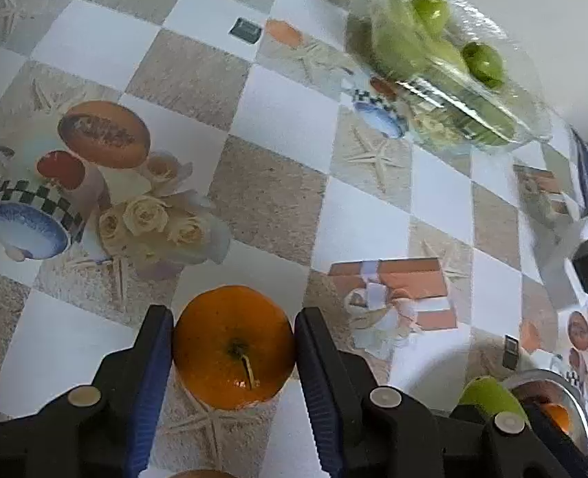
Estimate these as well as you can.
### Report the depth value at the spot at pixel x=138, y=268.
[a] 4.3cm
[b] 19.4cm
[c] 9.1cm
b

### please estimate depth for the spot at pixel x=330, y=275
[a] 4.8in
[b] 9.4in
b

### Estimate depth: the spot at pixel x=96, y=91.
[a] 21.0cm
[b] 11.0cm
a

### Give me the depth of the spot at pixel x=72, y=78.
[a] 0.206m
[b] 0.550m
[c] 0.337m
a

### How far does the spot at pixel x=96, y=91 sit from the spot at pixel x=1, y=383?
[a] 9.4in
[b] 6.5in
b

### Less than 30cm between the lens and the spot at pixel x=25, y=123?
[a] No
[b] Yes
b

